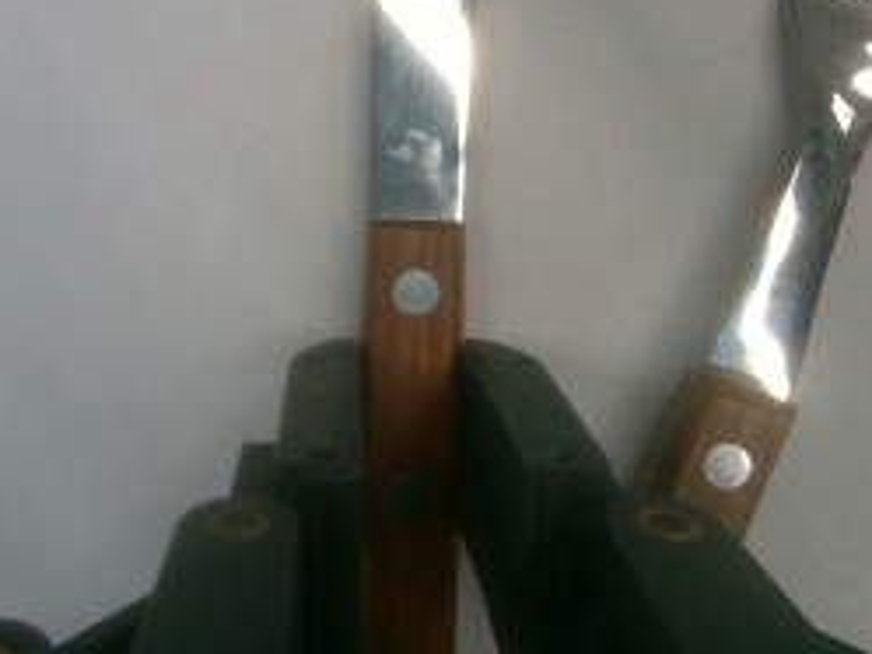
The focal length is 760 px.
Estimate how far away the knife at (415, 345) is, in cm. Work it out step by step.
True span ~ 1.0 cm
Endpoints: (367, 344), (458, 347)
Apparent span = sqrt((458 - 367)**2 + (347 - 344)**2) = 91 px
Depth = focal length * true span / apparent span = 760 * 1.0 / 91 = 8.4 cm
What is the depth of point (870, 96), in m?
0.107
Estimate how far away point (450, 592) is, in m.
0.086
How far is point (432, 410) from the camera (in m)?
0.087
